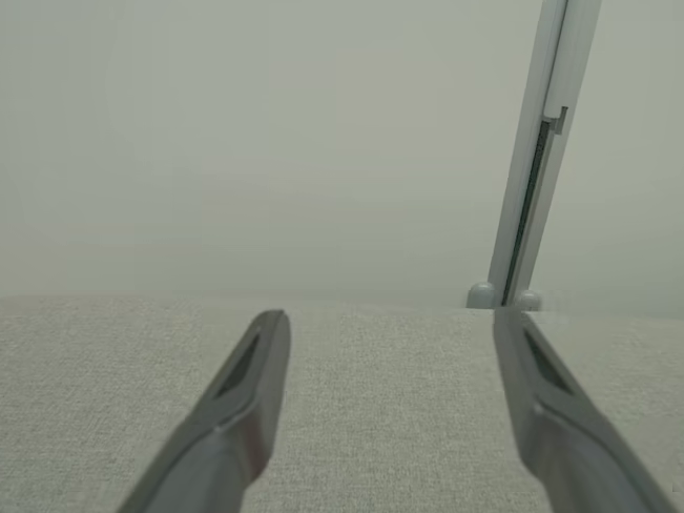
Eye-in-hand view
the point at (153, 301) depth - 45.0cm
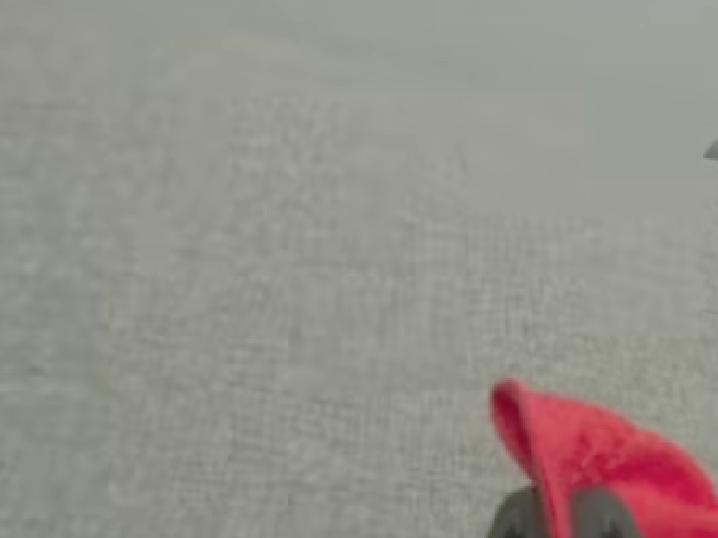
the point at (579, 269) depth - 23.5cm
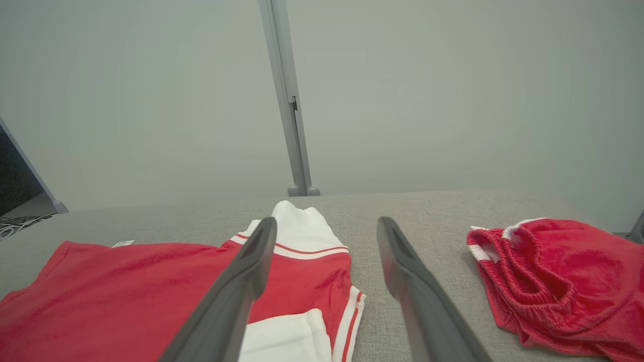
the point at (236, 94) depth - 68.5cm
